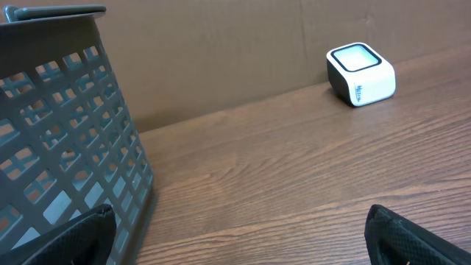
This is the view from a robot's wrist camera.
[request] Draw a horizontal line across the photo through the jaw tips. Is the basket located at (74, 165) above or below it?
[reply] Above
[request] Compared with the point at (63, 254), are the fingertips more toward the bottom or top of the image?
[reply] Top
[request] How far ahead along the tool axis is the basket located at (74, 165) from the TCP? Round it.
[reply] 11 centimeters
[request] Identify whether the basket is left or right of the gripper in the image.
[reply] Left
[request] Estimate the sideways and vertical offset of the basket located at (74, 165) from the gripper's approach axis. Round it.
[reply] 15 centimeters to the left and 5 centimeters down
